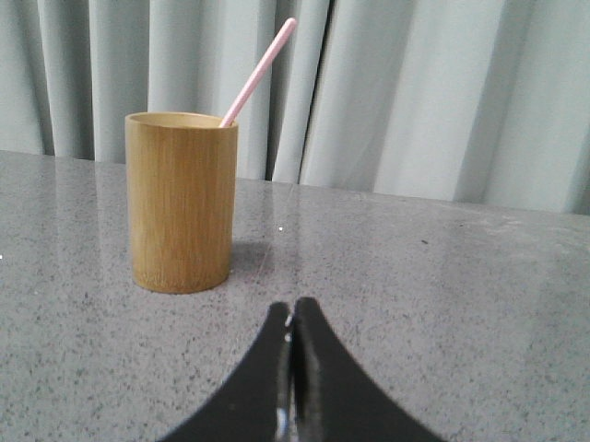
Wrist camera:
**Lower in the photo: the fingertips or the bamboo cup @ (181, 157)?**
The fingertips

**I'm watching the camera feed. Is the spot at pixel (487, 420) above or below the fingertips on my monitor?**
Below

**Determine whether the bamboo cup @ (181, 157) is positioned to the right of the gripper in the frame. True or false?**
False

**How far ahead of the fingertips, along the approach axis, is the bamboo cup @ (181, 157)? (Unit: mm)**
208

